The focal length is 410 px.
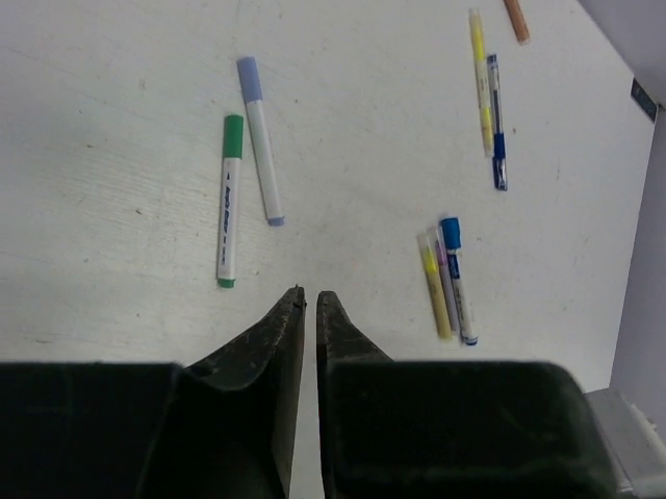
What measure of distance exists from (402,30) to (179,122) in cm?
23.1

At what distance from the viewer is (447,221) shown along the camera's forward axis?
412mm

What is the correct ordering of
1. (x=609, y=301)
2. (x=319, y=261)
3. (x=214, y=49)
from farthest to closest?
(x=609, y=301) > (x=319, y=261) > (x=214, y=49)

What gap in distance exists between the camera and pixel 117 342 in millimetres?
263

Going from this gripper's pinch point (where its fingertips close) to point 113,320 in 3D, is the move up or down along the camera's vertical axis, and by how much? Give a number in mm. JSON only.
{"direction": "down", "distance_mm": 27}

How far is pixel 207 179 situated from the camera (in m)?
0.288

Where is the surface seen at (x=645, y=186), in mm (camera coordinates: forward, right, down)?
(727, 577, -120)

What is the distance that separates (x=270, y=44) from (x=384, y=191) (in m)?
0.157

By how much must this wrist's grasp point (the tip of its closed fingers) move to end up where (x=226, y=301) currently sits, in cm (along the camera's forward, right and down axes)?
(15.2, -6.8, 1.9)

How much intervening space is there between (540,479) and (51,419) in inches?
1.45

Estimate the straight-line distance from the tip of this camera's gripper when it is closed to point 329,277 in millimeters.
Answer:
201

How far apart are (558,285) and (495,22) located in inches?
13.60

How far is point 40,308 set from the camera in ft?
0.784

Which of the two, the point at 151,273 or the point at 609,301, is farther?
the point at 609,301

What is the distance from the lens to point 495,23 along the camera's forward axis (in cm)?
45.0

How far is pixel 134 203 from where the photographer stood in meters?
0.263

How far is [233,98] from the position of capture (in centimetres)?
29.4

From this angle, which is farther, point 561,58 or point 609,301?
point 609,301

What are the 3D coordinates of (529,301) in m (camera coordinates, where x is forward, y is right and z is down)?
(0.520, 0.261, 0.062)

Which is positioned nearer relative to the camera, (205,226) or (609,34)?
(205,226)

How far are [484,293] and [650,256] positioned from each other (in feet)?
1.465

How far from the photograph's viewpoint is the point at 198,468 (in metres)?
0.050

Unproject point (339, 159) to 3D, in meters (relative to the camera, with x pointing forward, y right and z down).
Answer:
(0.348, 0.012, -0.080)

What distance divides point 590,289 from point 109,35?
67.1 centimetres

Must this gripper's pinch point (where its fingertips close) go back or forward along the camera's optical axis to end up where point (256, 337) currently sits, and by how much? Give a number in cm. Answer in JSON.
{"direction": "back", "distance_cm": 5.2}

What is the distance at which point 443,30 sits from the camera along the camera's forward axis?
1.332 ft

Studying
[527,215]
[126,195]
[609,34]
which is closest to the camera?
[126,195]
